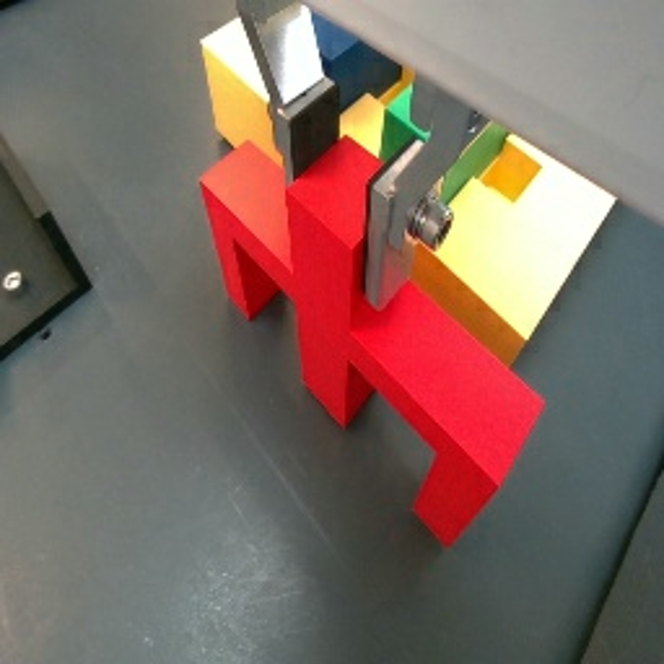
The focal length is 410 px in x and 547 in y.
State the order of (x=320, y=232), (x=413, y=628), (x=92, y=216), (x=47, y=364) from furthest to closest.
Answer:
(x=92, y=216), (x=47, y=364), (x=413, y=628), (x=320, y=232)

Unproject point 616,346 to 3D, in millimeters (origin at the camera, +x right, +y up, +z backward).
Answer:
(170, -6, -233)

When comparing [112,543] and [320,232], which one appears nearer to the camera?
[320,232]

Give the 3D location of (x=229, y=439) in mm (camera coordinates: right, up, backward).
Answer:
(-48, -41, -206)

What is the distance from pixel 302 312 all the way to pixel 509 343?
0.09 m

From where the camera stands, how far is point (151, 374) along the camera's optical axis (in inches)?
8.65

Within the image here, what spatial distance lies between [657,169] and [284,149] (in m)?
0.11

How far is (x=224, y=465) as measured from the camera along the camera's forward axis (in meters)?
0.20

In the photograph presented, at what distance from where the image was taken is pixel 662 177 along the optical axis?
0.06 m

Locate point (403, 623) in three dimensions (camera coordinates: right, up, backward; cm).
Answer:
(3.4, -9.6, -17.5)

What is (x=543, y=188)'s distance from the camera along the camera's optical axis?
0.675 ft

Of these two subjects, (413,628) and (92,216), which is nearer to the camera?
(413,628)

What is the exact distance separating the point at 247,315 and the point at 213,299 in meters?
0.02

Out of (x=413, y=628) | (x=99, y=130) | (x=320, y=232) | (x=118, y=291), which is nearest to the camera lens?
(x=320, y=232)

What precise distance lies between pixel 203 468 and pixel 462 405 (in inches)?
4.99

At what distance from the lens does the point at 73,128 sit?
29.8 centimetres

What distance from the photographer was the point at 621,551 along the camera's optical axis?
189 millimetres

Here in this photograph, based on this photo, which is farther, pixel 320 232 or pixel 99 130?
pixel 99 130

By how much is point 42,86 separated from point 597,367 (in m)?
0.42

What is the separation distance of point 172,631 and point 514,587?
152 millimetres

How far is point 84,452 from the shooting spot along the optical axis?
0.20m

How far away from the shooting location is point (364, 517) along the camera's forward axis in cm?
19.3

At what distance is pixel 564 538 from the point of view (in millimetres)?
191
